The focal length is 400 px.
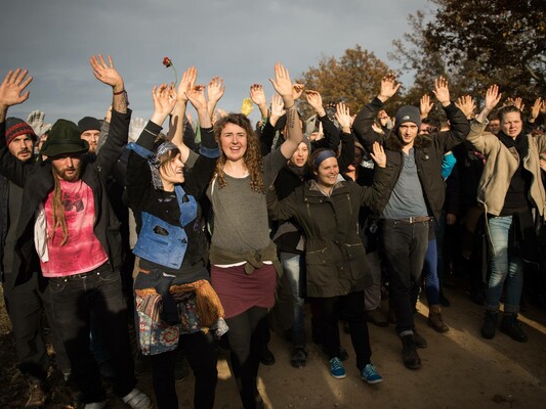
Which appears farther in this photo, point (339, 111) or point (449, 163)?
point (449, 163)

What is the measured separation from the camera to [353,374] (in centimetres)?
390

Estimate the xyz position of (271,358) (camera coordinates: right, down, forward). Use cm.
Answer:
(-1, 163, 423)

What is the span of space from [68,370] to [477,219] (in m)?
4.75

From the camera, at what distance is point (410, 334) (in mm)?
4064

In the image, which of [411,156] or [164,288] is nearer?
[164,288]

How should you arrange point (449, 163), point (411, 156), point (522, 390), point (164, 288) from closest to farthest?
point (164, 288) < point (522, 390) < point (411, 156) < point (449, 163)

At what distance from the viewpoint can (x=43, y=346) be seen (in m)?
3.71

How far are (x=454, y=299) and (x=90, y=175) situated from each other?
4891 millimetres

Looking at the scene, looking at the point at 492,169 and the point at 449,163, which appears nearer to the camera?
the point at 492,169

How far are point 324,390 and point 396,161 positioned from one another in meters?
2.38

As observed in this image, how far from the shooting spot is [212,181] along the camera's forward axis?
3.27 m

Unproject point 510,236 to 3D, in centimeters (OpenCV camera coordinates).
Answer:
(267, 36, 451)

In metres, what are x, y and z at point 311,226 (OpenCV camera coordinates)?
(0.36, 0.20, 3.70)

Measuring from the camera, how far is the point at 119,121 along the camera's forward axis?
10.4ft

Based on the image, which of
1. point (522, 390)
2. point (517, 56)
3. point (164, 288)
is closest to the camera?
point (164, 288)

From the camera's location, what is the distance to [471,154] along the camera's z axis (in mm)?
5373

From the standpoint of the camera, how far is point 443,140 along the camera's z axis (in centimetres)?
436

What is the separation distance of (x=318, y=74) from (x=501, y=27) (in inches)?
1085

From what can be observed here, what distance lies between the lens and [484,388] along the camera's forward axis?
3.59 metres

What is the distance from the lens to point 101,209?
3321 millimetres

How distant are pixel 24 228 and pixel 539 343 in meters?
5.13

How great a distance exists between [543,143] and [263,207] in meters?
3.50
